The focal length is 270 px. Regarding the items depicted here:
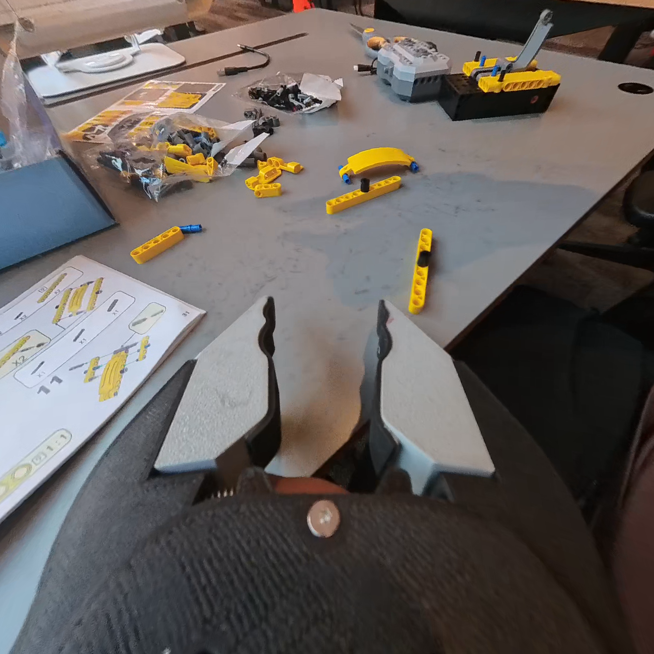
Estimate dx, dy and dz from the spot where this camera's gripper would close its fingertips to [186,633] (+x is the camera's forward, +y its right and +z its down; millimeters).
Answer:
(-114, -19, 58)

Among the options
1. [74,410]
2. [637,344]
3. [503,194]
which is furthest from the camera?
[637,344]

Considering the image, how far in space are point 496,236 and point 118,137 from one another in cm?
41.6

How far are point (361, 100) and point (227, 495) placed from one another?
0.433m

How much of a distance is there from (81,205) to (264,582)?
27.1 centimetres

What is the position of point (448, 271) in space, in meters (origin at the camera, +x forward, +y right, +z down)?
(0.185, 0.082, -0.037)

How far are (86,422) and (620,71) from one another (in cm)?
66.8

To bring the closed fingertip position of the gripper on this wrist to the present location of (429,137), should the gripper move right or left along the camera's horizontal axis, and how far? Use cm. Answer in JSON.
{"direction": "right", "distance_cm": 10.7}

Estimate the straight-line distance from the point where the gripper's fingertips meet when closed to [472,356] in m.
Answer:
0.168

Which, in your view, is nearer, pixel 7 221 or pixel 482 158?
pixel 7 221

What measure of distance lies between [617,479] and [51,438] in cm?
33.2

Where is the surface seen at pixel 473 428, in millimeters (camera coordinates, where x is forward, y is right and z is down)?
(70, 37, 26)

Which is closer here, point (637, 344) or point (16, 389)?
point (16, 389)

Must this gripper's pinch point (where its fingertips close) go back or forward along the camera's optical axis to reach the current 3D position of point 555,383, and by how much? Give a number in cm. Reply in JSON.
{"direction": "forward", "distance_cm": 8.1}

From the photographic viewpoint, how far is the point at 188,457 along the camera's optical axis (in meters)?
0.064

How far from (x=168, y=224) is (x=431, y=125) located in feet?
0.954

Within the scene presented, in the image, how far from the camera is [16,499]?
0.378 feet

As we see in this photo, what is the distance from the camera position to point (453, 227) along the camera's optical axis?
209mm

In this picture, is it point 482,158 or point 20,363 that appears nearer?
point 20,363

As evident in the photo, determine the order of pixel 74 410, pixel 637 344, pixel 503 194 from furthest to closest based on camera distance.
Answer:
pixel 637 344
pixel 503 194
pixel 74 410

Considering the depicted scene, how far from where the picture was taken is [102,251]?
0.212 meters

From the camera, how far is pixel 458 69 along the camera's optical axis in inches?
15.29

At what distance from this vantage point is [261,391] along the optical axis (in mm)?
80

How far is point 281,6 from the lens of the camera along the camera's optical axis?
3496 mm

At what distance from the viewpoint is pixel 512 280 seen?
7.02 inches

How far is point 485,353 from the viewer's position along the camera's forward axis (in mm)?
249

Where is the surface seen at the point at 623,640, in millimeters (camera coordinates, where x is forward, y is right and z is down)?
(40, 44, 46)
